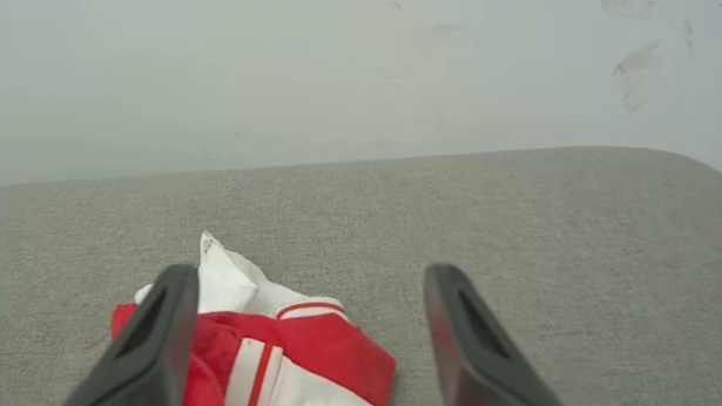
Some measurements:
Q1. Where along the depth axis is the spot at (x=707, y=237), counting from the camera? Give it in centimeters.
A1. 39.3 centimeters

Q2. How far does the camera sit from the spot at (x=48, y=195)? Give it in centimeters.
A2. 46.0 centimeters

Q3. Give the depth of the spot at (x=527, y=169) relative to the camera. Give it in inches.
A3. 18.9 inches

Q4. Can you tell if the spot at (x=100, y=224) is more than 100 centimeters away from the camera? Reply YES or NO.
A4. NO

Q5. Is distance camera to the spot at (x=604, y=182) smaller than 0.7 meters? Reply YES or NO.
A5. YES

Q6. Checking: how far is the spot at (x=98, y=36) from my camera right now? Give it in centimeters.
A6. 58.6 centimeters

